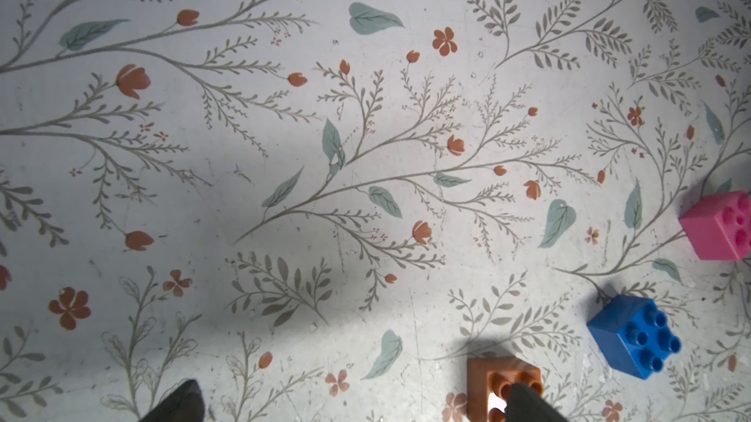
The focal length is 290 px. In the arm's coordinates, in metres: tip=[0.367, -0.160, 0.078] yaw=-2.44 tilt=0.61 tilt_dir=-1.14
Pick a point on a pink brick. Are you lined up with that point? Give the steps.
Pink brick: at (706, 223)
Going straight down, the gripper lands at: (342, 347)
Offset right in the image ≈ 0.231 m
Offset up in the image ≈ 0.066 m
Image right, in the arm's axes = (cos(yaw), sin(yaw)) = (cos(-2.44), sin(-2.44)) = (-0.764, -0.645)
Image up, in the arm's axes = (-sin(yaw), cos(yaw)) = (0.645, -0.764)
Move = offset right · image right + offset up · image up = 0.231 · (-0.764, -0.645) + 0.066 · (0.645, -0.764) = (-0.134, -0.199) m
Target = tip + move = (0.367, -0.160) + (-0.134, -0.199) = (0.233, -0.359) m
Length of the move = √((-0.134)² + (-0.199)²) = 0.240 m
Lined up (within 0.02 m)? 0.240 ≥ 0.02, so no
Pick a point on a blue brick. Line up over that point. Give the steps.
Blue brick: at (636, 339)
Going straight down, the gripper lands at: (342, 347)
Offset right in the image ≈ 0.159 m
Offset up in the image ≈ 0.002 m
Image right, in the arm's axes = (cos(yaw), sin(yaw)) = (cos(-2.44), sin(-2.44)) = (-0.764, -0.645)
Image up, in the arm's axes = (-sin(yaw), cos(yaw)) = (0.645, -0.764)
Move = offset right · image right + offset up · image up = 0.159 · (-0.764, -0.645) + 0.002 · (0.645, -0.764) = (-0.120, -0.104) m
Target = tip + move = (0.367, -0.160) + (-0.120, -0.104) = (0.247, -0.264) m
Length of the move = √((-0.120)² + (-0.104)²) = 0.159 m
Lined up before the move (within 0.02 m)? 0.159 ≥ 0.02, so no
